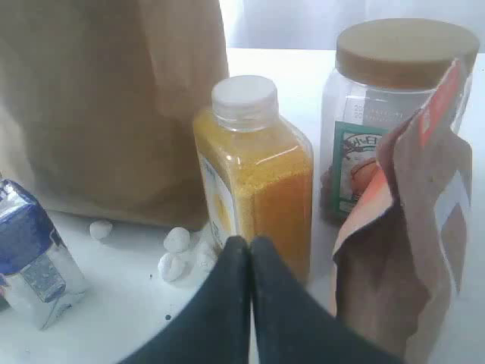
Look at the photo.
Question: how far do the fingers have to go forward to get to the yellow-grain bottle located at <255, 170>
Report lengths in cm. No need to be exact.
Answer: 10

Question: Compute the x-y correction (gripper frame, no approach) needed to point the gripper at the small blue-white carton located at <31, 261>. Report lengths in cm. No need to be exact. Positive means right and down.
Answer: -14, 7

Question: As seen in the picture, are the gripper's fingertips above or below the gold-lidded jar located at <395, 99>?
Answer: Below.

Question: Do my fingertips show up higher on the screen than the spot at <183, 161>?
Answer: No.

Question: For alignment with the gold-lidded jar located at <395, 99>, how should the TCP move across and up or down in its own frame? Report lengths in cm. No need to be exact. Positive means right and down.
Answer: 10, -3

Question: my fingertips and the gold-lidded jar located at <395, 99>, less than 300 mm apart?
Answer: Yes.

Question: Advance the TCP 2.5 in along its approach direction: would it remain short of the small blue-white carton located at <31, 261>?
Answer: Yes.

